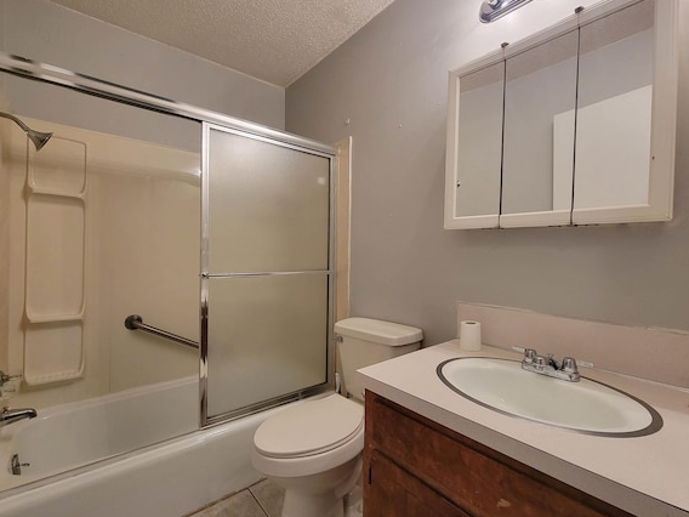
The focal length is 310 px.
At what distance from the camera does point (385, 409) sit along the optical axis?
87 centimetres

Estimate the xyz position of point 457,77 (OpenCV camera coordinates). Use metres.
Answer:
(0.45, -0.72, 1.27)

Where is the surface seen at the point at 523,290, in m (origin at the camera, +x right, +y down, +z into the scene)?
(0.65, 0.12, 1.12)

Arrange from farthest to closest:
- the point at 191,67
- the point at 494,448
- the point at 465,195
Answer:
1. the point at 191,67
2. the point at 465,195
3. the point at 494,448

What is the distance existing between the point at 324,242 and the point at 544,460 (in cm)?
159

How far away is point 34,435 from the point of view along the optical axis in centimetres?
147

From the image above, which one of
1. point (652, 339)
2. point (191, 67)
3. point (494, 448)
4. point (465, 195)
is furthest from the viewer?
point (191, 67)

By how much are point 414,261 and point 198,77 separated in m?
1.88

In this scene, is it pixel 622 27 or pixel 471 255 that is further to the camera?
pixel 471 255

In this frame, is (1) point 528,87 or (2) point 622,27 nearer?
(2) point 622,27

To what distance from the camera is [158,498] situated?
129 centimetres

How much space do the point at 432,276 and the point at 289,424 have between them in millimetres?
881

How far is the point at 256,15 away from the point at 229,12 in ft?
0.46

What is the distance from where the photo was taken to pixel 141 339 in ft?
6.39

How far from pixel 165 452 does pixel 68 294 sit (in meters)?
1.04

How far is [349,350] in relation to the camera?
156 cm

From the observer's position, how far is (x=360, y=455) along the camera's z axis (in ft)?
4.12

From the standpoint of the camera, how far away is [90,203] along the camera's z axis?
1.77 m

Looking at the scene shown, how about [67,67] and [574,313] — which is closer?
[574,313]

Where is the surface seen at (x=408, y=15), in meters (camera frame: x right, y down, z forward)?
(0.31, -1.18, 1.55)

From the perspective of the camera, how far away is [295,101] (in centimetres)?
236

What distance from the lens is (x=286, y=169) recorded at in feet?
6.10

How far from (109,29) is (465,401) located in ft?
8.32
